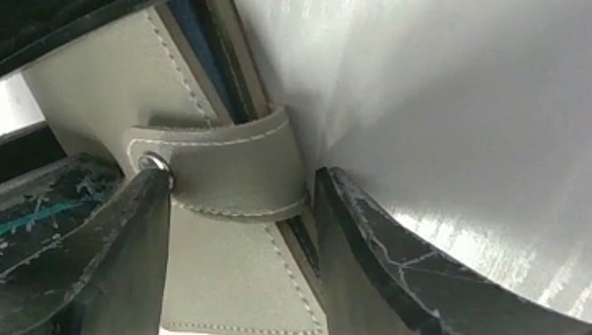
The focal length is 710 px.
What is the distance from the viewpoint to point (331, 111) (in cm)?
14.3

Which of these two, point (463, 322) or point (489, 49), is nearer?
point (463, 322)

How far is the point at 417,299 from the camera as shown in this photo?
82 mm

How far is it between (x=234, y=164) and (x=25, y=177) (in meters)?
0.070

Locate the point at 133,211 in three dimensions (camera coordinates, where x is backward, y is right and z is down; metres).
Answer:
(-0.113, -0.026, 0.007)

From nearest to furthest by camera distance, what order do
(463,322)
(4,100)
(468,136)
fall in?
(463,322) → (468,136) → (4,100)

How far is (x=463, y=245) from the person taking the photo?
0.139 m

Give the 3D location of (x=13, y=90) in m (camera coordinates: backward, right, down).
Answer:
(-0.233, -0.096, -0.026)

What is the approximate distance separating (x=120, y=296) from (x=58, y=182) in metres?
0.097

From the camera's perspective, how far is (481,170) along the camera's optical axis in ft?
0.417

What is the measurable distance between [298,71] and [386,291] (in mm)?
68

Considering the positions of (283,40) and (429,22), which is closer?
(429,22)

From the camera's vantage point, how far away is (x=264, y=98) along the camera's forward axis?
15.0 centimetres

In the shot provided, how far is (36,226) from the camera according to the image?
0.566 ft

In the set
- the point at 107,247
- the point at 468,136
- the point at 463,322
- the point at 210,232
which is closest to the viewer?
the point at 463,322

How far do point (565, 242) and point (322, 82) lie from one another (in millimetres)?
52

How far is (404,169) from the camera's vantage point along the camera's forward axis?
0.139 m

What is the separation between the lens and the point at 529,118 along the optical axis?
116mm

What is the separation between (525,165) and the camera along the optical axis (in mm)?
121

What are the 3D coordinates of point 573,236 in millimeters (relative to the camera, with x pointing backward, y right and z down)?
(-122, 46, 11)

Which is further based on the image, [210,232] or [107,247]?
[210,232]
